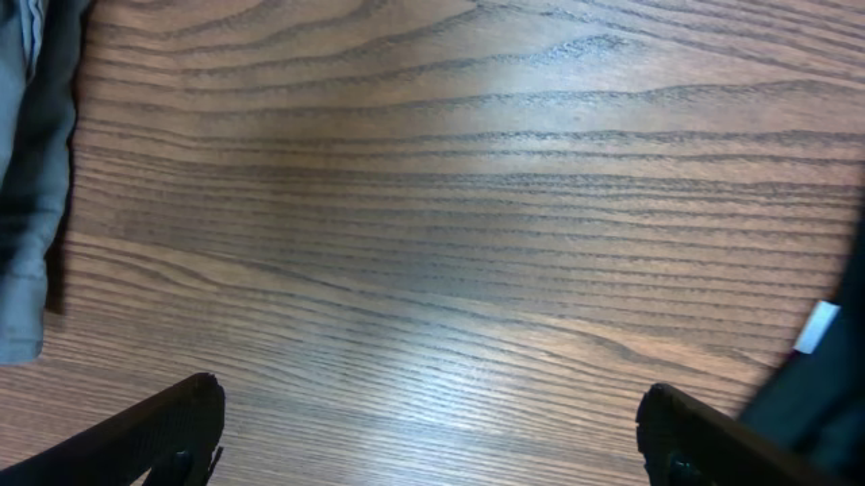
**Question:** Relative to where the hand is now, is the grey garment @ (41, 27) left or right? Answer in JSON.
**Answer:** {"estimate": "left"}

**Question:** How far is the small white label @ (825, 311) laterally from where the fingertips are, in cm? Answer in JSON. Use signs: + is left.
**Answer:** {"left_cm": -18.1}

**Question:** Approach-axis distance from fingertips to the small white label @ (825, 311), please. Report lengths in cm. Answer in JSON.
**Answer:** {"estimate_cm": 9.6}

**Question:** remaining gripper advance to the grey garment @ (41, 27), in cm? Answer in JSON.
**Answer:** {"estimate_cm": 7.9}

